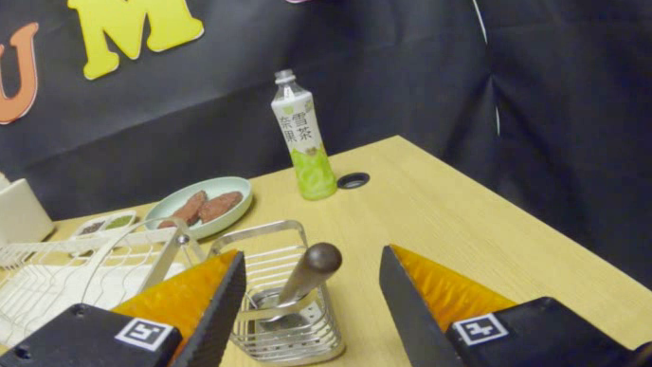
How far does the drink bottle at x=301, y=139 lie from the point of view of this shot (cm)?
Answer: 41.2 cm.
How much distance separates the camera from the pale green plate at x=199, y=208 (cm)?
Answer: 49.6 cm.
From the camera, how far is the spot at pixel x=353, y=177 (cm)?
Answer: 48.9 cm.
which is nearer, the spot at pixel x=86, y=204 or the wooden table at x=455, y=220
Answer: The wooden table at x=455, y=220.
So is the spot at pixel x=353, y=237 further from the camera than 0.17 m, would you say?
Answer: Yes.
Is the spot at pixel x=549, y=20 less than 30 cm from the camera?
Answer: No.
